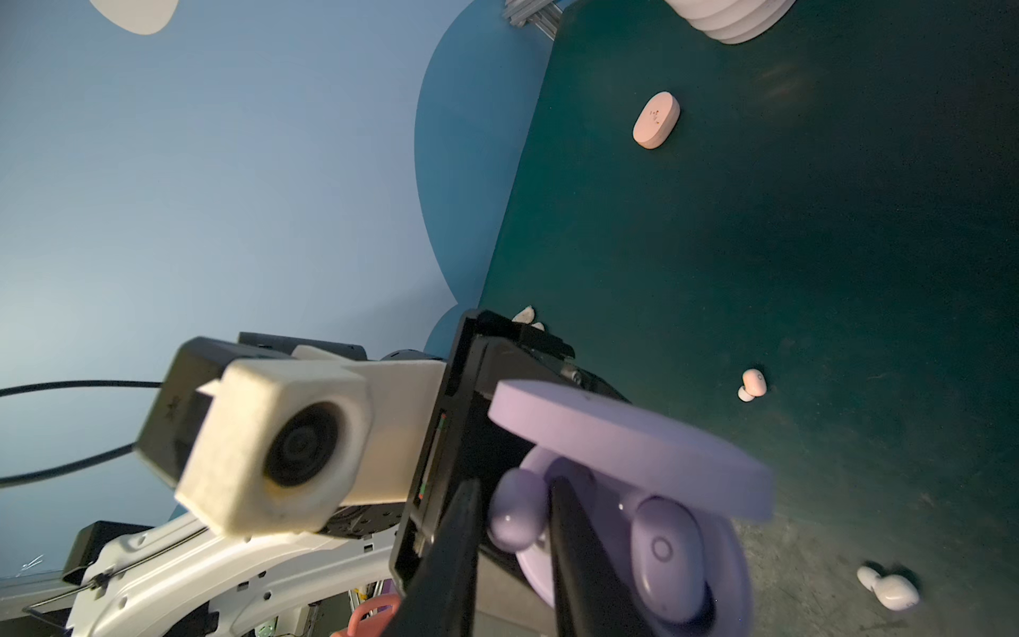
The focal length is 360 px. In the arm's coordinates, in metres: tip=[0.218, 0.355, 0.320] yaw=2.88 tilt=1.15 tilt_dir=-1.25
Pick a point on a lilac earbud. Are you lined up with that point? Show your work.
Lilac earbud: pixel (518, 507)
Spot straight below the gripper: (509, 494)
Gap right in the picture: about 0.008 m
Gap up in the picture: about -0.001 m
Picture right, in the arm's axes = (cos(yaw), sin(yaw)) = (cos(2.88), sin(2.88)) = (-0.966, 0.259)
Picture up, in the arm's axes = (-sin(yaw), cos(yaw)) = (-0.259, -0.966)
Move = gap right * picture right + gap up * picture up = 0.008 * (-0.966, 0.259) + (-0.001) * (-0.259, -0.966) = (-0.007, 0.003) m
Goal = tip + move = (0.218, 0.355) + (-0.007, 0.003) = (0.211, 0.358) m
Distance to move = sqrt((-0.007)^2 + 0.003^2) = 0.008 m
Lined up (within 0.02 m)? 0.008 < 0.02, so yes
